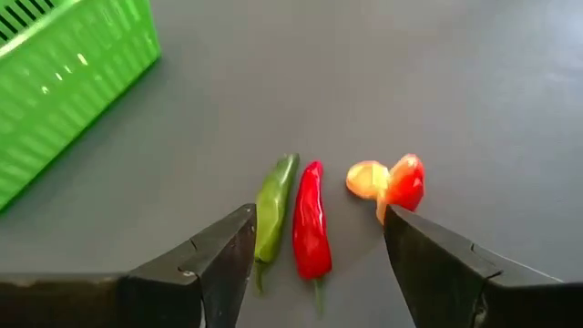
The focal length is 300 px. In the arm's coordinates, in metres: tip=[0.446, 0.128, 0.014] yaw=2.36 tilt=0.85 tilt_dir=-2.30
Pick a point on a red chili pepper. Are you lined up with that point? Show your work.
Red chili pepper: pixel (311, 240)
Going straight down, the gripper lands at: (321, 227)
Error right in the picture ≈ -0.004 m
Error up in the picture ≈ -0.006 m
Picture right, in the arm's axes = (cos(yaw), sin(yaw)) = (cos(2.36), sin(2.36)) = (-0.710, 0.704)
Picture up, in the arm's axes = (-sin(yaw), cos(yaw)) = (-0.704, -0.710)
Move = error right × picture right + error up × picture up = -0.004 × (-0.710, 0.704) + (-0.006) × (-0.704, -0.710) = (0.007, 0.001) m
New position = tip + move = (0.446, 0.128) + (0.007, 0.001) = (0.453, 0.129) m
Length of the move = √(0.007² + 0.001²) = 0.007 m
Lined up (within 0.02 m)? 0.007 < 0.02, so yes
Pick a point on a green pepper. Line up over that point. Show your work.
Green pepper: pixel (271, 197)
Going straight down, the gripper lands at: (321, 227)
Error right in the picture ≈ -0.020 m
Error up in the picture ≈ 0.014 m
Picture right, in the arm's axes = (cos(yaw), sin(yaw)) = (cos(2.36), sin(2.36)) = (-0.710, 0.704)
Picture up, in the arm's axes = (-sin(yaw), cos(yaw)) = (-0.704, -0.710)
Move = error right × picture right + error up × picture up = -0.020 × (-0.710, 0.704) + 0.014 × (-0.704, -0.710) = (0.004, -0.024) m
New position = tip + move = (0.446, 0.128) + (0.004, -0.024) = (0.450, 0.104) m
Length of the move = √(0.004² + (-0.024)²) = 0.024 m
Lined up before moving (within 0.02 m)? 0.024 ≥ 0.02, so no
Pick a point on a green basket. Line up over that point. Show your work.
Green basket: pixel (79, 45)
Going straight down, the gripper lands at: (321, 227)
Error right in the picture ≈ -0.103 m
Error up in the picture ≈ 0.073 m
Picture right, in the arm's axes = (cos(yaw), sin(yaw)) = (cos(2.36), sin(2.36)) = (-0.710, 0.704)
Picture up, in the arm's axes = (-sin(yaw), cos(yaw)) = (-0.704, -0.710)
Move = error right × picture right + error up × picture up = -0.103 × (-0.710, 0.704) + 0.073 × (-0.704, -0.710) = (0.022, -0.124) m
New position = tip + move = (0.446, 0.128) + (0.022, -0.124) = (0.468, 0.004) m
Length of the move = √(0.022² + (-0.124)²) = 0.126 m
Lined up before moving (within 0.02 m)? 0.126 ≥ 0.02, so no
